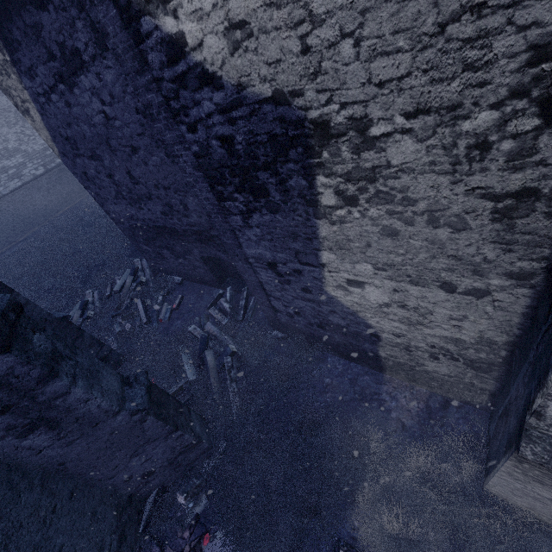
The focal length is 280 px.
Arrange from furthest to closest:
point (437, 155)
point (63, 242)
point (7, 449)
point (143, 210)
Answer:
1. point (63, 242)
2. point (143, 210)
3. point (7, 449)
4. point (437, 155)

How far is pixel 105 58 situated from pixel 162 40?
2226mm

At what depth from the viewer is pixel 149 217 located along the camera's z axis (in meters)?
7.22

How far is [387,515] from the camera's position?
3494 millimetres

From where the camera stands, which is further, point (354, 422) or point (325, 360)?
point (325, 360)

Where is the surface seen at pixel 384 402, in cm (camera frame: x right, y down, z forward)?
(186, 217, 475)

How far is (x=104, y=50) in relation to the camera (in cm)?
394

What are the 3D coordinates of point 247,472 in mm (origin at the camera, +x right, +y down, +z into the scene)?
(-438, 3069, 4316)

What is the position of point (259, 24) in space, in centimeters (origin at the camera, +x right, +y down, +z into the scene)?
(-13, -189, 208)

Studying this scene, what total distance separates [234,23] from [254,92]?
0.48 meters

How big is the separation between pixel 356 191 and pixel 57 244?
62.0 ft

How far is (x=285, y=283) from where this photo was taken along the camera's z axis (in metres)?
4.63

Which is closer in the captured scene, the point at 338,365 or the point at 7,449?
the point at 7,449

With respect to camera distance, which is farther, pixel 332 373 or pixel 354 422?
pixel 332 373

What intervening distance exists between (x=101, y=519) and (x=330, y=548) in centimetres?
311

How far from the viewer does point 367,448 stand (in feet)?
13.7

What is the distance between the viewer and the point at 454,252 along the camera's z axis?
2.57 m

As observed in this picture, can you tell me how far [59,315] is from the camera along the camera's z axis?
5.93 meters

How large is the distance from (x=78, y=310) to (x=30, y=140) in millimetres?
22385

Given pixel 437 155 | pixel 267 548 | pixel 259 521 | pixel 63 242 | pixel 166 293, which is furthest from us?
pixel 63 242

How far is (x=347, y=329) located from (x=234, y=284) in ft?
14.3

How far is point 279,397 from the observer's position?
5426mm

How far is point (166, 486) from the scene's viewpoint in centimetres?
463
